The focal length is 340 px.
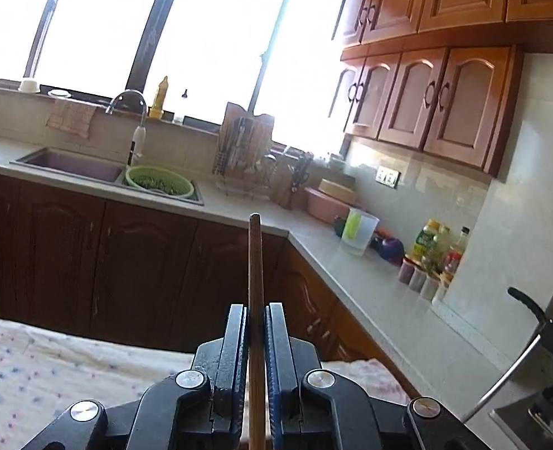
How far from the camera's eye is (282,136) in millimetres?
2005

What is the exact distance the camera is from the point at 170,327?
1.370m

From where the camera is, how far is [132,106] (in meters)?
1.573

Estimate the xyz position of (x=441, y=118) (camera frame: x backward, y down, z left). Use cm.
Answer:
(-105.6, -36.4, -57.6)

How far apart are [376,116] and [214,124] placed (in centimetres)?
86.6

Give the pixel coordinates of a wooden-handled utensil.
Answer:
(256,362)

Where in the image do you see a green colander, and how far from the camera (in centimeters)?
(160, 182), 140.1 centimeters

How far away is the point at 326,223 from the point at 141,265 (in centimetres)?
92.1

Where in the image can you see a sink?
(74, 164)

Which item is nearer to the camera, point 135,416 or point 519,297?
point 135,416

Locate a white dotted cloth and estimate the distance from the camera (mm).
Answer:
(35, 379), 361 mm

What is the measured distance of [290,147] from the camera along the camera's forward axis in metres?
2.015

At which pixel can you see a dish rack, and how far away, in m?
(247, 161), 1.604 m

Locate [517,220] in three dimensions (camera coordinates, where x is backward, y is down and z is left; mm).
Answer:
(-790, -12, -673)

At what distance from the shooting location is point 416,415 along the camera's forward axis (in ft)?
0.217

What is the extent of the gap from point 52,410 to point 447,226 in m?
1.385

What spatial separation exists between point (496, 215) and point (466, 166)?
0.184 metres

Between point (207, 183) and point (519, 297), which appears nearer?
point (519, 297)

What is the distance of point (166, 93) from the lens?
158.6cm

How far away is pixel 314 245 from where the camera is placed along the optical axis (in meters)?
1.280

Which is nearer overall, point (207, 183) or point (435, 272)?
point (435, 272)

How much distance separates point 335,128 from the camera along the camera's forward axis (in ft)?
5.793
